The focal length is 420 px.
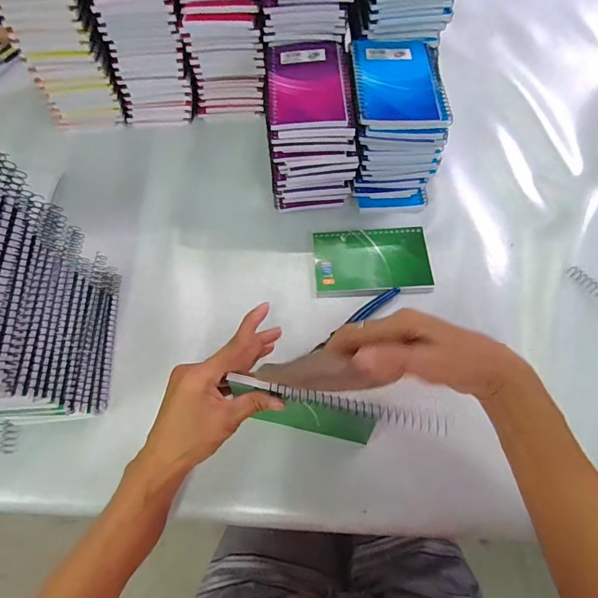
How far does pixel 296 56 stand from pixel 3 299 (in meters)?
0.40

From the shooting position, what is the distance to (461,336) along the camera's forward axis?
0.963 ft

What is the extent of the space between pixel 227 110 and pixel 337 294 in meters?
0.33

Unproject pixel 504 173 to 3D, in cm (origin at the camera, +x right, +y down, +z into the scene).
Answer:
(25.3, -15.5, 53.0)

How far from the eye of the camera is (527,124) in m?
0.56

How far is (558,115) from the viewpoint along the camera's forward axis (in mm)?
570

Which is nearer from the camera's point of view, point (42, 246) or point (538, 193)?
point (42, 246)

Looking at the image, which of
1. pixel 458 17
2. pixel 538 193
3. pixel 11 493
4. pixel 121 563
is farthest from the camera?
pixel 458 17

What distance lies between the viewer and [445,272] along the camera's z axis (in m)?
0.48

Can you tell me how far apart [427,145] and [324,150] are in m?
0.11

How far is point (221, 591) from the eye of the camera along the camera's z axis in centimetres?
47.5

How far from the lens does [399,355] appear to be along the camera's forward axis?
268mm

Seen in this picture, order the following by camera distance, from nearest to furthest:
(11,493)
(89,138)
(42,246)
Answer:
(42,246), (11,493), (89,138)

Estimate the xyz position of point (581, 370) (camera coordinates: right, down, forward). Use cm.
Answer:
(28.2, 7.2, 42.7)

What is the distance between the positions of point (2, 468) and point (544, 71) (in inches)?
32.72

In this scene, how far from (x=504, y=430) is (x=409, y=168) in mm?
314

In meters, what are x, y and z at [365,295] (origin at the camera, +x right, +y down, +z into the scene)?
(0.073, -0.004, 0.468)

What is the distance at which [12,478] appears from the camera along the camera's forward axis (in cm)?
39.2

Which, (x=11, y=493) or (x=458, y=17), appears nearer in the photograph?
(x=11, y=493)

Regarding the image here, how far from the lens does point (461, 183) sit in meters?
0.53

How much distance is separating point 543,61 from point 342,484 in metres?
0.65

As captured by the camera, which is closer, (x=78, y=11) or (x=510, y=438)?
(x=510, y=438)

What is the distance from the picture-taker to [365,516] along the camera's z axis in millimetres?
368
